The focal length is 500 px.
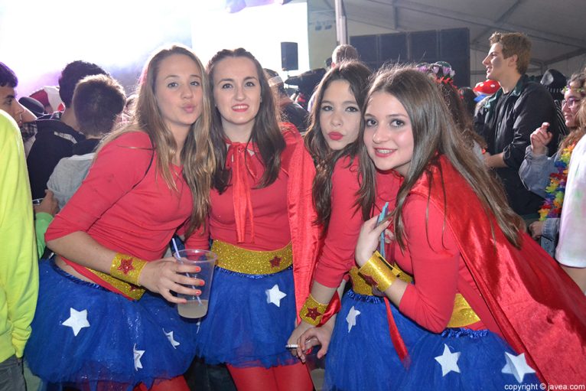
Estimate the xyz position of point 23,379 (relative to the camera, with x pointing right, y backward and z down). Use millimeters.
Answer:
(-943, -1762, 642)

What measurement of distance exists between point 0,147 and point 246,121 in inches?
51.3

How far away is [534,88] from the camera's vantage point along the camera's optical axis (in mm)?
4484

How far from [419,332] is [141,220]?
51.2 inches

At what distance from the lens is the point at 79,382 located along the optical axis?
206 centimetres

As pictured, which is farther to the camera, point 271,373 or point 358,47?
point 358,47

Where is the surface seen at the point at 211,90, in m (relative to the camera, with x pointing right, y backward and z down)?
(-0.44, -2.73, -0.57)

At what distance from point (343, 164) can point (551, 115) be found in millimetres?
2901

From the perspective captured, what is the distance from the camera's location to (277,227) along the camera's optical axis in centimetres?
267

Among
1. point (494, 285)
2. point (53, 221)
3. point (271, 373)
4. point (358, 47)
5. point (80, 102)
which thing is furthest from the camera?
point (358, 47)

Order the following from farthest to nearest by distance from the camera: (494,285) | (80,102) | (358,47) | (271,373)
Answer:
1. (358,47)
2. (80,102)
3. (271,373)
4. (494,285)

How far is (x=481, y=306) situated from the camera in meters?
1.87

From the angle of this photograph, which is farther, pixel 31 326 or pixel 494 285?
pixel 31 326

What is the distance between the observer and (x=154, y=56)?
8.30 ft

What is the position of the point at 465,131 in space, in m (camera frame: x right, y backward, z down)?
(1.13, -3.29, -0.41)

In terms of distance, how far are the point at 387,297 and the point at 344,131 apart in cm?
89

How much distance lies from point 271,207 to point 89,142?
1260 mm

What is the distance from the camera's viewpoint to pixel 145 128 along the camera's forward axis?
2.37m

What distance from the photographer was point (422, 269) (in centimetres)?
178

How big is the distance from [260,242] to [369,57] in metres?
7.18

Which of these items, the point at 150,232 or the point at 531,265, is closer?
the point at 531,265

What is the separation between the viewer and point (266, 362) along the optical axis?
246cm

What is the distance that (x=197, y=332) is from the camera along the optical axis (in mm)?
2545
